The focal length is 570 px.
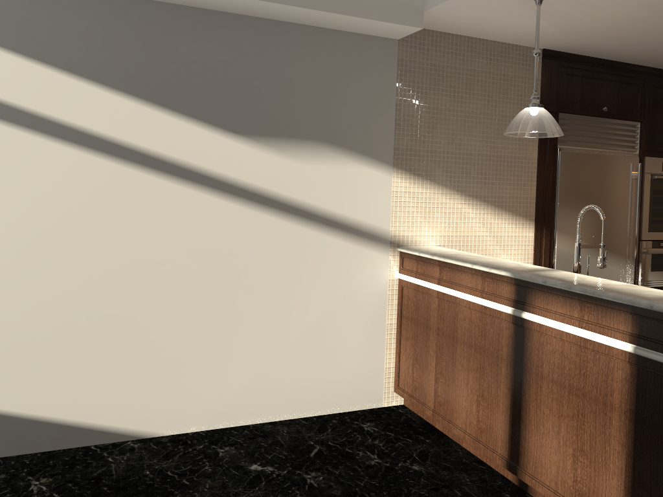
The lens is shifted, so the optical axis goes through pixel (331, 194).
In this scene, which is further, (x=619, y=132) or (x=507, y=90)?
(x=619, y=132)

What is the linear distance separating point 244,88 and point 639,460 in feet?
8.82

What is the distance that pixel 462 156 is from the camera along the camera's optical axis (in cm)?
408

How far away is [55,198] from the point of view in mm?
3050

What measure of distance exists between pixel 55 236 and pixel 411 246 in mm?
2188

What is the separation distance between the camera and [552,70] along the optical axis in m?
4.38

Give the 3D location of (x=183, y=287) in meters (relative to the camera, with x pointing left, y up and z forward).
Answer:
(0.86, -0.54, 3.33)

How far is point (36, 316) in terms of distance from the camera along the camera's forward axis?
3.03m

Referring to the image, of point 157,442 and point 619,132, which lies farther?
point 619,132

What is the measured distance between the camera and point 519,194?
4.29 m

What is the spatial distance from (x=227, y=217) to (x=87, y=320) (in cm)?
95

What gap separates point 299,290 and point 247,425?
874 millimetres

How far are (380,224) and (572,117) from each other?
6.22ft

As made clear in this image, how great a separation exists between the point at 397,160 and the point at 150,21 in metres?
1.77

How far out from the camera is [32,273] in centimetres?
301

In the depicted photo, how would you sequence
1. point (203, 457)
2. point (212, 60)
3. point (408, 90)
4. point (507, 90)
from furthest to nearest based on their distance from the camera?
point (507, 90) > point (408, 90) > point (212, 60) > point (203, 457)

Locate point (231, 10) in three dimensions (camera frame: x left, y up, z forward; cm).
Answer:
(58, 108, 334)

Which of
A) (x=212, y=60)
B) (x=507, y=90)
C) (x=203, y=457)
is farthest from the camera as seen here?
(x=507, y=90)

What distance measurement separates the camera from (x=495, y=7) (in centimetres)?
342

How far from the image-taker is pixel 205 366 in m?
3.39

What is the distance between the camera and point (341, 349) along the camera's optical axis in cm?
374

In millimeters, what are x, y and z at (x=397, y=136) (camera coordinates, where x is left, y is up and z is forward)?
(-449, 390, 3865)
